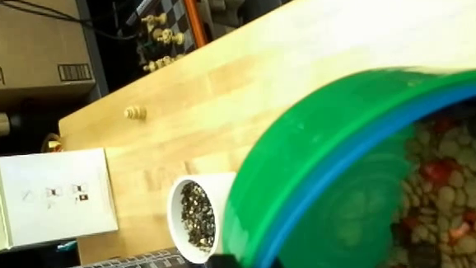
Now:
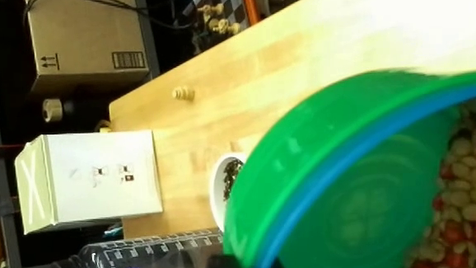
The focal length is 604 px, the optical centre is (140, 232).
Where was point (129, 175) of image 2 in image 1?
[83, 194]
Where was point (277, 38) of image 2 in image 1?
[228, 60]
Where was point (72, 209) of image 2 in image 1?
[26, 231]
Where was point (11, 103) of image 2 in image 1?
out of view
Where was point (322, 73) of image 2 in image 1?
[274, 95]
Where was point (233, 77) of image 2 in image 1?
[185, 96]
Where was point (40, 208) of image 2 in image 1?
out of view
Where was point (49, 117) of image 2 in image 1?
out of view
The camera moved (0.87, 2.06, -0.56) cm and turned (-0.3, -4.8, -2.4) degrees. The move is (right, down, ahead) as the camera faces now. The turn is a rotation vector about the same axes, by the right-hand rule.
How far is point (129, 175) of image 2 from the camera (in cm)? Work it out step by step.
Match in image 1: (83, 194)
Lens distortion: small
With the camera's turn undone = (83, 194) rotated by (0.3, 4.8, 2.4) degrees = (135, 190)
Parallax in y = 190 - 175 = 15 px
Pixels from centre = 190 - 232 = -42 px
Depth = (focal length × move down - pixels from centre × move ahead) / parallax = (604 × 2.06 - (-42) × (-0.56)) / 15 = (1244.24 - 23.52) / 15 = 1220.72 / 15 = 81.4 cm
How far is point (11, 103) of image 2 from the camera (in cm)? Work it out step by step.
Match in image 1: out of view, so can't triangulate
Estimated depth ≈ 135.0 cm
